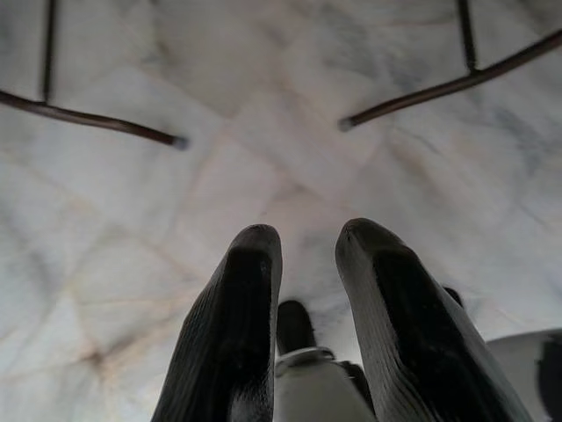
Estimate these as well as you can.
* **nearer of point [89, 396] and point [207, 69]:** Point [89, 396]
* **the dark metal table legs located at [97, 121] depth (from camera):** 648 mm
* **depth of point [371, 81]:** 784 mm
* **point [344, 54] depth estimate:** 804 mm
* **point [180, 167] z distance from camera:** 711 mm
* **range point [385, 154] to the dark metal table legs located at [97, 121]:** 551 mm
